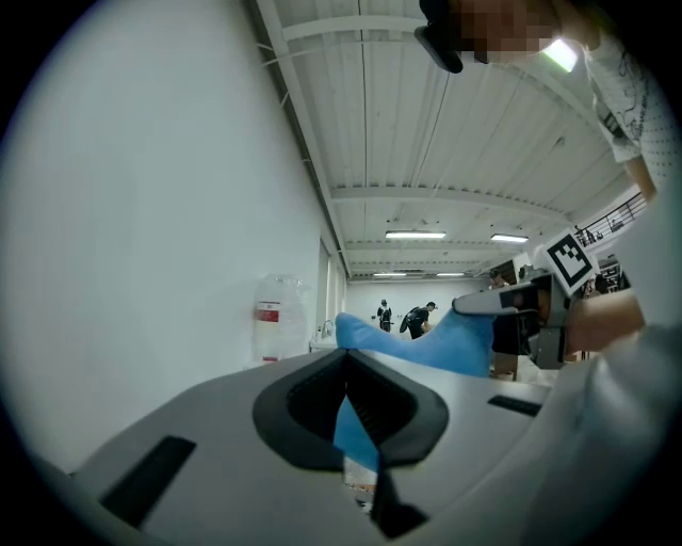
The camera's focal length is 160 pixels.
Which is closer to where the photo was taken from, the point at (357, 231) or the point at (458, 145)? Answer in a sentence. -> The point at (458, 145) sits closer.
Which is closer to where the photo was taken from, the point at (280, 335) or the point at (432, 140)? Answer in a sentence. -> The point at (280, 335) sits closer.
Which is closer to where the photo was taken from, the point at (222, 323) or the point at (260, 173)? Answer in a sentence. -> The point at (222, 323) sits closer.
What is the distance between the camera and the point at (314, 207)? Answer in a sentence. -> It's 2.09 metres away.
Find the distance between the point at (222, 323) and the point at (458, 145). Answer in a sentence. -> It comes to 2.61 metres.
